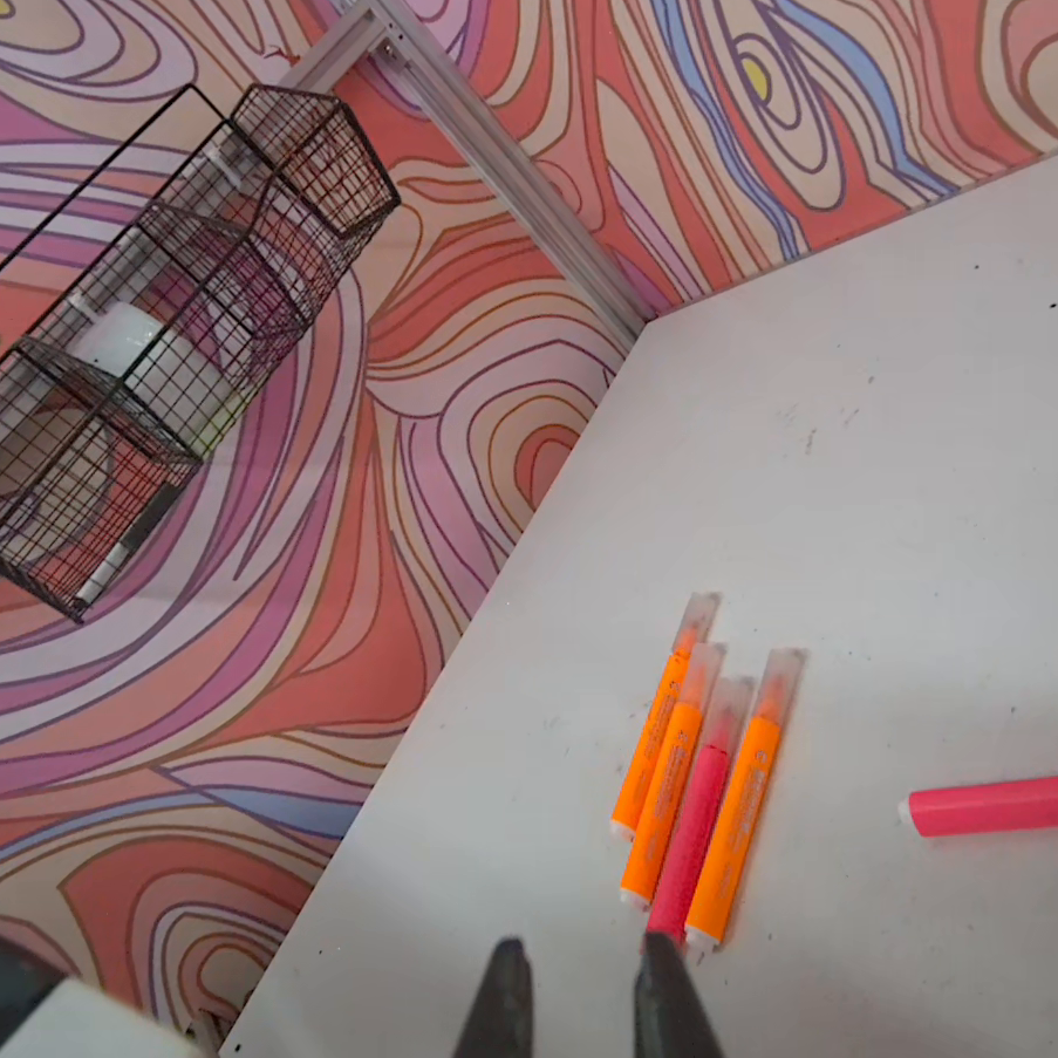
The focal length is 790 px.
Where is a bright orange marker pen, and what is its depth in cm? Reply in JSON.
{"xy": [707, 599], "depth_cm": 46.8}
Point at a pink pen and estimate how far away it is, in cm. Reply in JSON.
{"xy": [730, 701], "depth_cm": 40.1}
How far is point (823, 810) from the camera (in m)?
0.33
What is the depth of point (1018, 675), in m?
0.31
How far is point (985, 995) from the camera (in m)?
0.25
